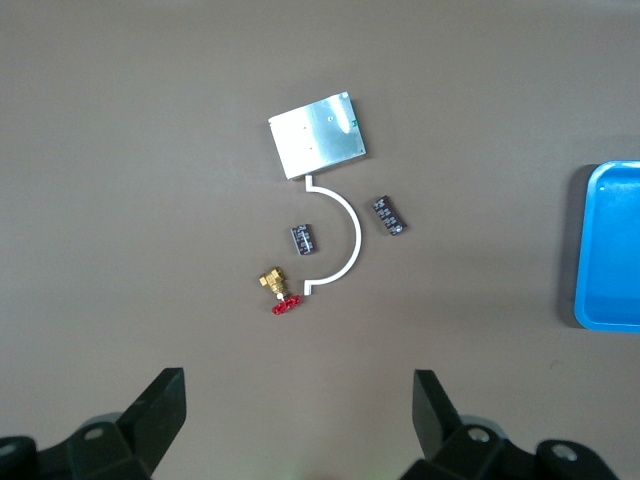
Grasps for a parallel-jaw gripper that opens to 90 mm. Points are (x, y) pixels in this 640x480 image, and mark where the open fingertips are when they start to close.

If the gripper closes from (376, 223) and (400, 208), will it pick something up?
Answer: Yes

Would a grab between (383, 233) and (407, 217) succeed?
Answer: Yes

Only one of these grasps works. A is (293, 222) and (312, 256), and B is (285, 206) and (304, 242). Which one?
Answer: A

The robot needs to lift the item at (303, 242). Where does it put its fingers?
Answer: [[291, 243], [317, 234]]

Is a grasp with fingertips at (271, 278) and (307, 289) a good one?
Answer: No

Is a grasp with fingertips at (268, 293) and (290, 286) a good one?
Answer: Yes

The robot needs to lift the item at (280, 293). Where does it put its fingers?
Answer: [[266, 305], [291, 282]]

